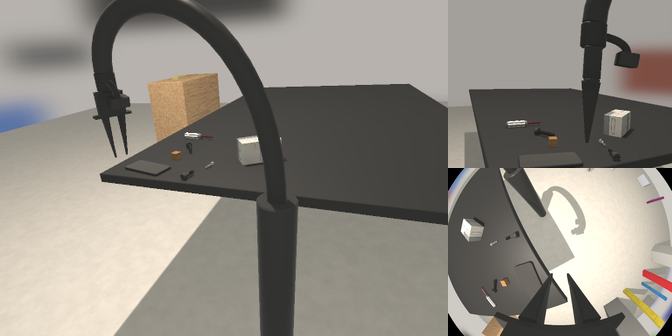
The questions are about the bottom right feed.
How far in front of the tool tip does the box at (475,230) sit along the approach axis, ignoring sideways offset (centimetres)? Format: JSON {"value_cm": 4.4}
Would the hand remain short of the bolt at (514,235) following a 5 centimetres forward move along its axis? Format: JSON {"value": true}
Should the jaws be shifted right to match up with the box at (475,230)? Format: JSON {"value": false}
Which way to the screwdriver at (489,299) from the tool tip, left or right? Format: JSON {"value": "left"}
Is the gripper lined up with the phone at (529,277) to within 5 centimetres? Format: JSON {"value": false}
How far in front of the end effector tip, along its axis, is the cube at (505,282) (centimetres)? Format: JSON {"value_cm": 7.0}
